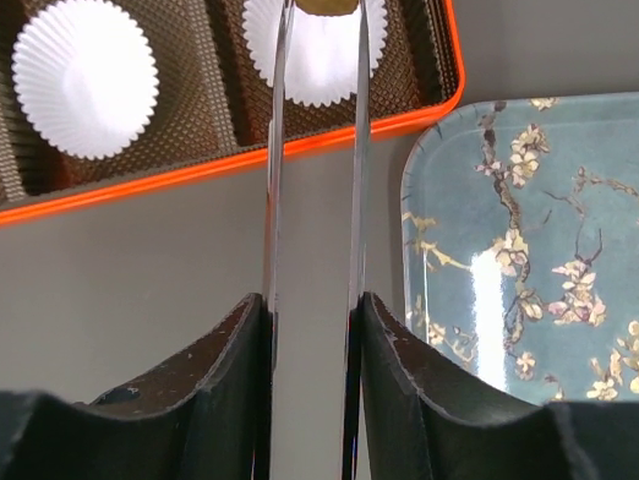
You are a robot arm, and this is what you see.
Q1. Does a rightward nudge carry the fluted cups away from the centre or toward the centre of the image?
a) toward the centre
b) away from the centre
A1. a)

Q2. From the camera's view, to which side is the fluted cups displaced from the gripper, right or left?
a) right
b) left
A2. b)

